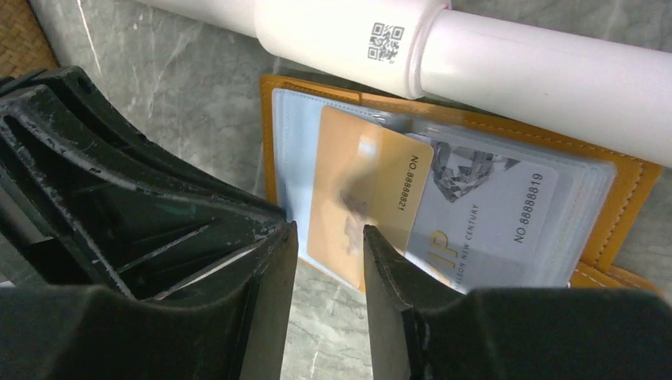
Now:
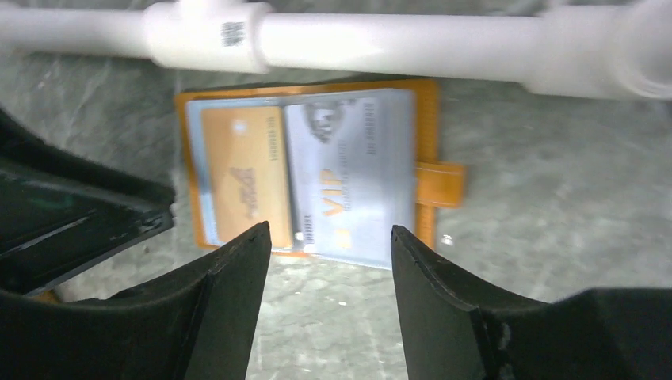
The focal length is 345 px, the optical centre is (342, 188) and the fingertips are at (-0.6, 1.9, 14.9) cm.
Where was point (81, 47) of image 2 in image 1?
[177, 6]
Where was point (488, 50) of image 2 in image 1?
out of view
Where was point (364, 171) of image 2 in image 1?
[495, 254]
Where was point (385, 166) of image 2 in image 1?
[530, 261]
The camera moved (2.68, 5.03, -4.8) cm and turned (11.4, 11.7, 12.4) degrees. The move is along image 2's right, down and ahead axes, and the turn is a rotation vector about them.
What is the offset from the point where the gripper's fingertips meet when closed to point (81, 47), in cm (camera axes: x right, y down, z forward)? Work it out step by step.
In image 1: (177, 6)
Lens distortion: small
With the camera's turn undone = (177, 6) rotated by (-11.4, -11.7, -12.4) degrees = (65, 116)
Disparity in y = 116 − 47 = 69 px
Pixels from centre = 116 − 188 = -72 px
Depth = (focal length × move down − pixels from centre × move ahead) ÷ disparity = (345 × 5.03 − (-72) × (-4.8)) ÷ 69 = (1735.35 − 345.6) ÷ 69 = 1389.75 ÷ 69 = 20.1 cm
Right of the camera ≈ -15.4 cm
Down from the camera ≈ -8.4 cm
From the fingertips = (right, down, depth) − fingertips = (-15.4, -8.4, 20.1) − (-0.6, 1.9, 14.9) = (-14.8, -10.3, 5.2) cm
Between the fingers? no
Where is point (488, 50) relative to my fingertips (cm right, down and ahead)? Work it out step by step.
In image 1: out of view, so can't triangulate
Estimated depth ≈ 13.6 cm
Right of the camera = (x − centre x) × depth ÷ focal length = (488 − 342) × 13.6 ÷ 345 = 5.8 cm
Down from the camera = (y − centre y) × depth ÷ focal length = (50 − 188) × 13.6 ÷ 345 = -5.4 cm
From the fingertips = (right, down, depth) − fingertips = (5.8, -5.4, 13.6) − (-0.6, 1.9, 14.9) = (6.4, -7.3, -1.3) cm
Between the fingers? no
